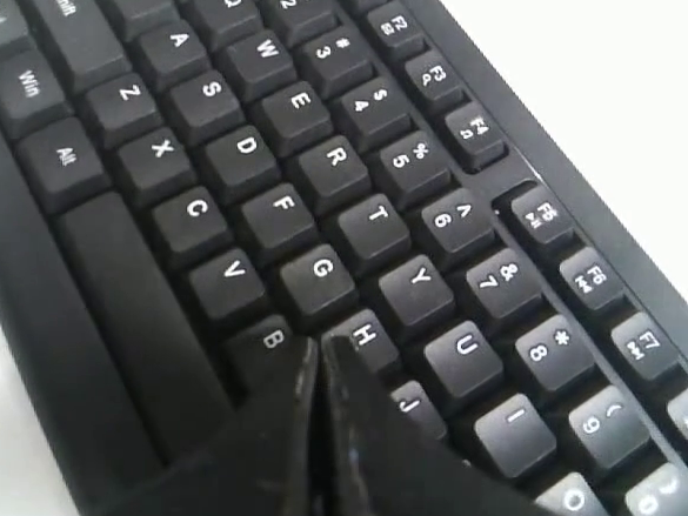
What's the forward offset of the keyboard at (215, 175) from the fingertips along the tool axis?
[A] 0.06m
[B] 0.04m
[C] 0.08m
[B]
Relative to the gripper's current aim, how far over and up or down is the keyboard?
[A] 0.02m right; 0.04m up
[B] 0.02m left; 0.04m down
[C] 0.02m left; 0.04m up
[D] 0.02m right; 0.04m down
[C]
